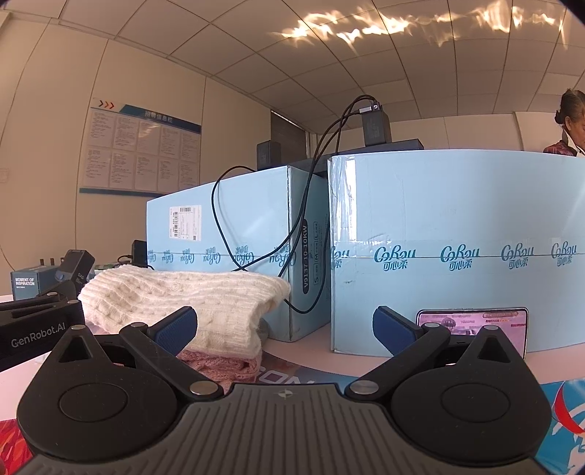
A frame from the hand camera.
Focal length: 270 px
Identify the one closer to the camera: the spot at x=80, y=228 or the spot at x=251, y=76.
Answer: spot at x=80, y=228
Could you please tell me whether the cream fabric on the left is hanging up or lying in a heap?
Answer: The cream fabric is lying in a loosely folded heap.
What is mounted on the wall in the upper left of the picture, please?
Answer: It is a poster or notice board with several panels of printed text.
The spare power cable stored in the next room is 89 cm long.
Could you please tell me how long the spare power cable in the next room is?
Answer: 89 cm
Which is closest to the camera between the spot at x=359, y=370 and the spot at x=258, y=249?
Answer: spot at x=359, y=370
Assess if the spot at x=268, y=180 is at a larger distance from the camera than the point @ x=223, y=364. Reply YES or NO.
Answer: YES
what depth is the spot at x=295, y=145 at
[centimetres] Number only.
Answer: 399.2
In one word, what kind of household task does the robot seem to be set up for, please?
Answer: Laundry
